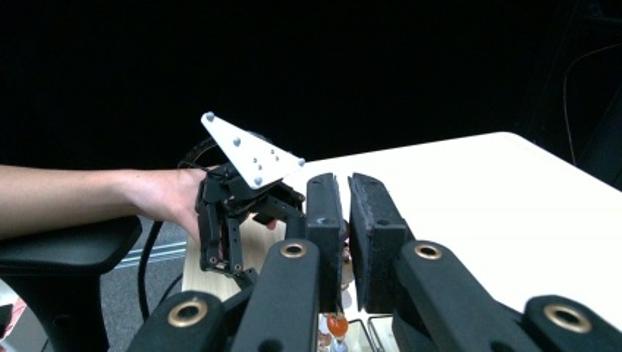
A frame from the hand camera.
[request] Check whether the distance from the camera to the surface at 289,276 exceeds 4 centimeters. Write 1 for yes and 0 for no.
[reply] 1
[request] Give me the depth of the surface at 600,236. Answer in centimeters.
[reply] 38.1 centimeters or so.
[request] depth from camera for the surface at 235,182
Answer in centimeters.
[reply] Roughly 28.3 centimeters.
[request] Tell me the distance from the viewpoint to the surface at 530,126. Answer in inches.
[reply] It's 50.7 inches away.
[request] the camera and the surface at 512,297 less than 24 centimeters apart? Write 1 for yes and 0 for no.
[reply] 0
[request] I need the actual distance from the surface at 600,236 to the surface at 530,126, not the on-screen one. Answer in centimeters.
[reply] I get 109.1 centimeters.
